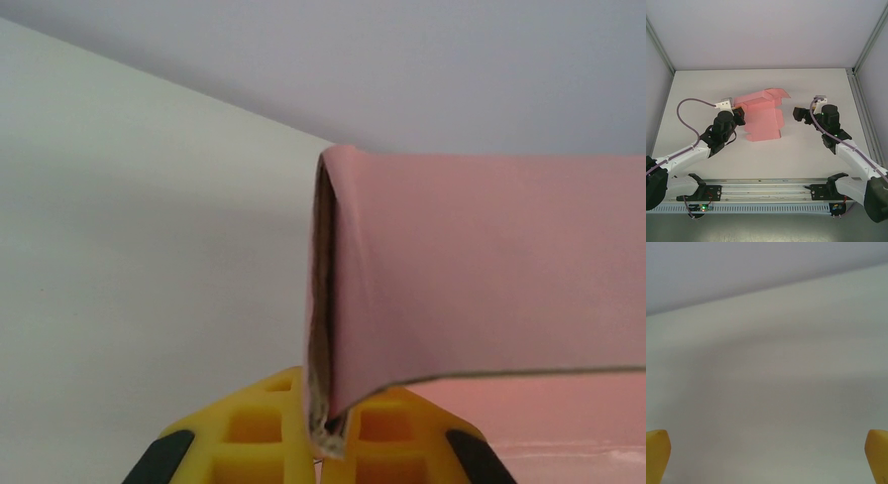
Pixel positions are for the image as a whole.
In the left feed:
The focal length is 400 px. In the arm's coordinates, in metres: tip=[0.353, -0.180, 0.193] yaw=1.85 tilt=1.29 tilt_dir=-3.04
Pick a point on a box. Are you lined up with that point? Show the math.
Box: pixel (485, 282)
Where the gripper would land if lowered straight down: (327, 388)
Offset right in the picture ≈ -0.003 m
Offset up in the picture ≈ -0.004 m
Picture right, in the arm's axes = (cos(yaw), sin(yaw)) = (cos(1.85), sin(1.85)) = (-0.276, 0.961)
Picture up, in the arm's axes = (-sin(yaw), cos(yaw)) = (-0.961, -0.276)
Move = offset right × picture right + offset up × picture up = -0.003 × (-0.276, 0.961) + (-0.004) × (-0.961, -0.276) = (0.005, -0.002) m
Goal = tip + move = (0.353, -0.180) + (0.005, -0.002) = (0.358, -0.182) m
Distance to move = √(0.005² + (-0.002)²) = 0.005 m
Lined up (within 0.02 m)? 0.005 < 0.02, so yes
